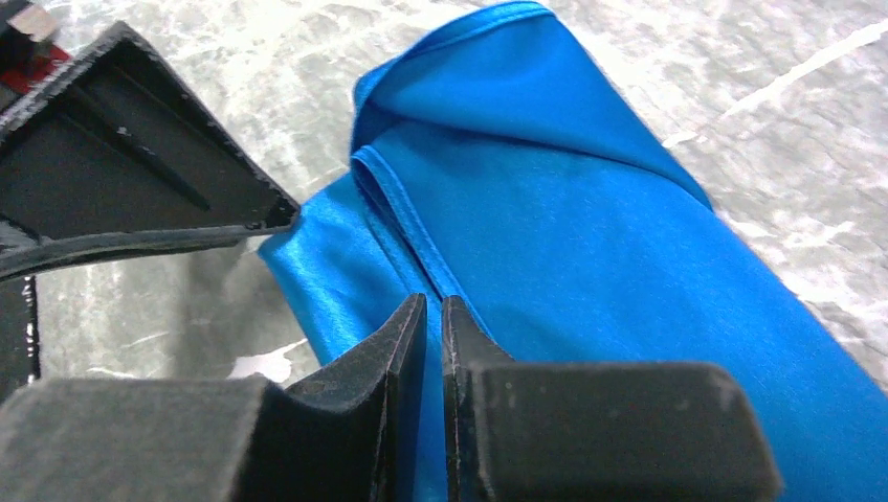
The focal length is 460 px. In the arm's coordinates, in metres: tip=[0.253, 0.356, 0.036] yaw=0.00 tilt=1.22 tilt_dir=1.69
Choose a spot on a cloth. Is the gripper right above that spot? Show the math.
Cloth: at (513, 203)
Where the gripper would land: (457, 319)
Error right in the image ≈ 0.024 m
Error up in the image ≈ 0.041 m
Image right, in the arm's axes = (cos(yaw), sin(yaw)) = (cos(0.00), sin(0.00)) = (1.000, 0.000)
Image up, in the arm's axes = (-sin(yaw), cos(yaw)) = (0.000, 1.000)
Move = error right × image right + error up × image up = 0.024 × (1.000, 0.000) + 0.041 × (0.000, 1.000) = (0.024, 0.041) m
Target = tip + move = (0.253, 0.356) + (0.024, 0.041) = (0.277, 0.397) m
Distance to move = √(0.024² + 0.041²) = 0.048 m
Lined up (within 0.02 m)? 0.048 ≥ 0.02, so no
